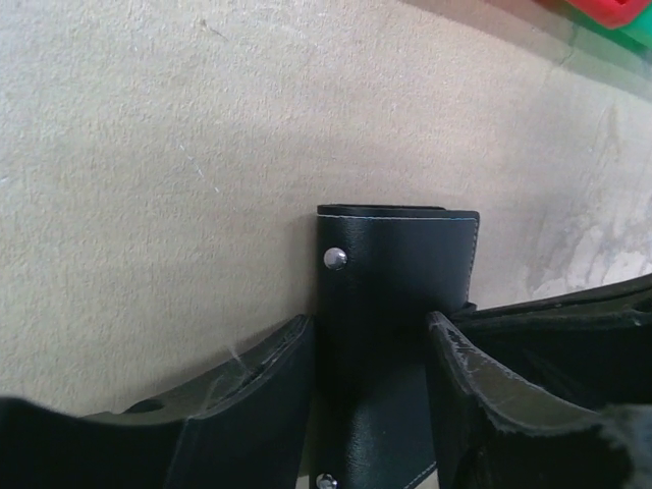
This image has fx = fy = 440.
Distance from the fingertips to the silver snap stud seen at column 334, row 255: 3 centimeters.
